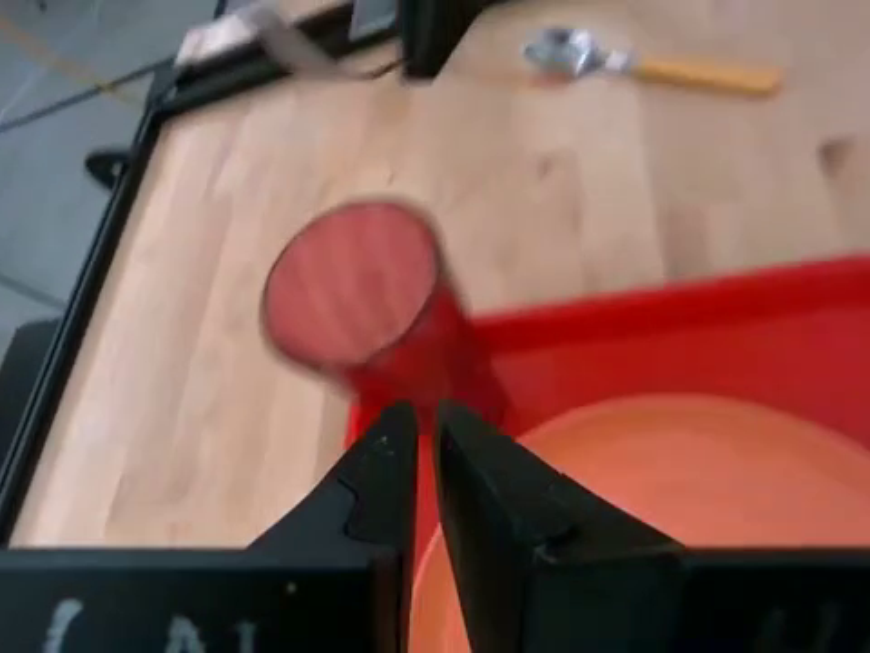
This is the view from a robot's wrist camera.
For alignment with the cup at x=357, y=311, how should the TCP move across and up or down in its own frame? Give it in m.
Move the gripper 0.018m to the left and 0.038m down.
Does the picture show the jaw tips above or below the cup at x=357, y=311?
In the picture, the jaw tips are below the cup at x=357, y=311.
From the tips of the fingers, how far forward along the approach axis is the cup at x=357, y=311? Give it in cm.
19.2cm in the pointing direction.
